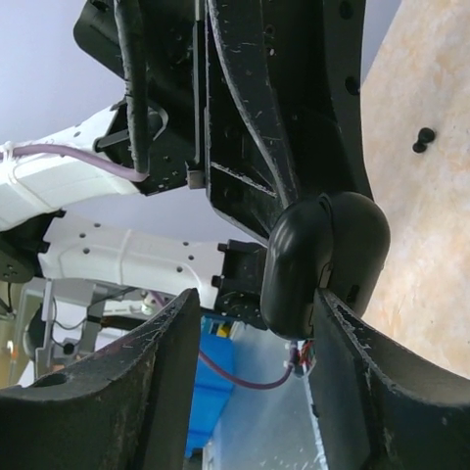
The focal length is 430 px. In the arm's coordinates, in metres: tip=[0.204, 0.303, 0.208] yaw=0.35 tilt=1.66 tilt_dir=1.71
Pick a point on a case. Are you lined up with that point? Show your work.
Case: at (323, 257)
Where the gripper would land if lowered vertically: (268, 299)
Error right in the picture ≈ 0.026 m
Error up in the picture ≈ -0.001 m
Picture right, in the arm's axes = (cos(yaw), sin(yaw)) = (cos(0.35), sin(0.35)) = (0.939, 0.343)
Picture up, in the arm's axes = (-sin(yaw), cos(yaw)) = (-0.343, 0.939)
Move = error right × picture right + error up × picture up = 0.026 × (0.939, 0.343) + (-0.001) × (-0.343, 0.939) = (0.025, 0.008) m
Target = tip + move = (0.204, 0.303) + (0.025, 0.008) = (0.229, 0.311) m
Length of the move = √(0.025² + 0.008²) = 0.026 m
Lined up (within 0.02 m)? 0.026 ≥ 0.02, so no
